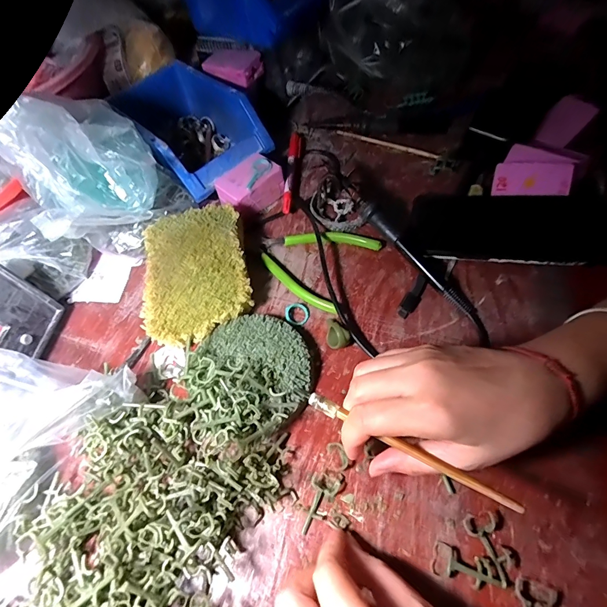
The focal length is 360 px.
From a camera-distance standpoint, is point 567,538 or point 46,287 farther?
point 46,287

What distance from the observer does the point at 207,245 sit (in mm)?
343

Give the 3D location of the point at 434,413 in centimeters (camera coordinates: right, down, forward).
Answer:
(7.4, 6.2, 20.4)

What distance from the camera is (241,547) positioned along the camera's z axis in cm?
25.8

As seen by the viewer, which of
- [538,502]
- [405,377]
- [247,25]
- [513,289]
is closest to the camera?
[405,377]

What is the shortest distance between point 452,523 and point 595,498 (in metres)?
0.10

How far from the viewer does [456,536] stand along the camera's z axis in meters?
0.25

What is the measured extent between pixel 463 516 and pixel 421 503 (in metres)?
0.03

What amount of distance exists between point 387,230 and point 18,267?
36.1cm

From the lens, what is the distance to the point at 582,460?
0.873 ft

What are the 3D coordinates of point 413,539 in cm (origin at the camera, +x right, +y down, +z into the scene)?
(7.6, 16.3, 25.0)

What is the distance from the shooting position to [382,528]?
0.26 m

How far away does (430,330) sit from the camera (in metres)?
0.33

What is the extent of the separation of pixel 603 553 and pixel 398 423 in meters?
0.17

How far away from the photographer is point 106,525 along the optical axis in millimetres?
242

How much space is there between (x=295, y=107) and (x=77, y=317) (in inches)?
16.48

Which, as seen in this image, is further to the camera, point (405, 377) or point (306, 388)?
point (306, 388)

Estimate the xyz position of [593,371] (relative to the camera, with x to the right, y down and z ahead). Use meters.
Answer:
(0.182, 0.043, 0.228)

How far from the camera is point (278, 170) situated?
41.0 cm

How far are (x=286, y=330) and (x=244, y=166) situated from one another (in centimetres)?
20.5

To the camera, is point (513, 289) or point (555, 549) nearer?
point (555, 549)

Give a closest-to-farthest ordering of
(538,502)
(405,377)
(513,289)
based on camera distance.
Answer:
(405,377)
(538,502)
(513,289)

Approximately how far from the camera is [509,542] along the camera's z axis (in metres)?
0.24
